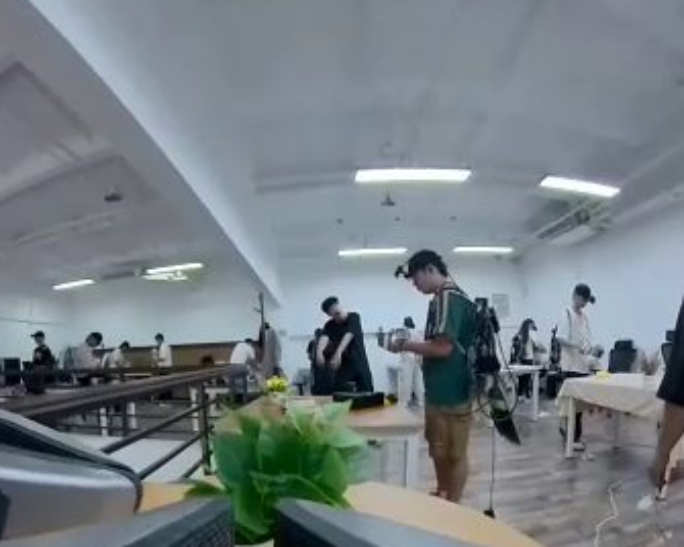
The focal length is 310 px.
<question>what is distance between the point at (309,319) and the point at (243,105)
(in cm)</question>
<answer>Around 378.9 centimeters</answer>
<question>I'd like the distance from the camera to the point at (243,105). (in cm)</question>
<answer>Around 297.5 centimeters</answer>
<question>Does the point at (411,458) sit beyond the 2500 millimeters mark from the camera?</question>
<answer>No</answer>
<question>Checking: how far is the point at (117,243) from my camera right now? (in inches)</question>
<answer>Around 185.0 inches</answer>
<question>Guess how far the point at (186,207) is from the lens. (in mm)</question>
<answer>Around 2051 millimeters</answer>
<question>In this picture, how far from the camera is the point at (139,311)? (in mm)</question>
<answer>Around 4810 millimeters</answer>
